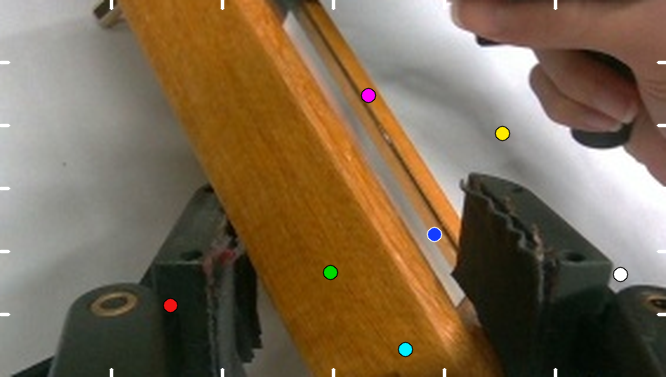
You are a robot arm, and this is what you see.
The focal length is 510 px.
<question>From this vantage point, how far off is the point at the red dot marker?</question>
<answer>0.073 meters, roughly.</answer>
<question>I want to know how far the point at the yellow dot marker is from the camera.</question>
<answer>Its depth is about 0.257 meters.</answer>
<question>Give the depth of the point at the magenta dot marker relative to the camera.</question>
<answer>0.173 meters, roughly.</answer>
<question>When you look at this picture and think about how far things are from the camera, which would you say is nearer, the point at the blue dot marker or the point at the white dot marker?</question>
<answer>Looks like the point at the blue dot marker.</answer>
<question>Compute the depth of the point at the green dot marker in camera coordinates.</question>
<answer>Depth: 0.081 meters.</answer>
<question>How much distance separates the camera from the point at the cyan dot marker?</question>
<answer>0.078 meters, roughly.</answer>
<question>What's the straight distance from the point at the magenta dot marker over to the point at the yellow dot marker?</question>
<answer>That's roughly 0.111 meters.</answer>
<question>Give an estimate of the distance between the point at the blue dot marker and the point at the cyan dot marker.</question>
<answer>Best guess: 0.085 meters.</answer>
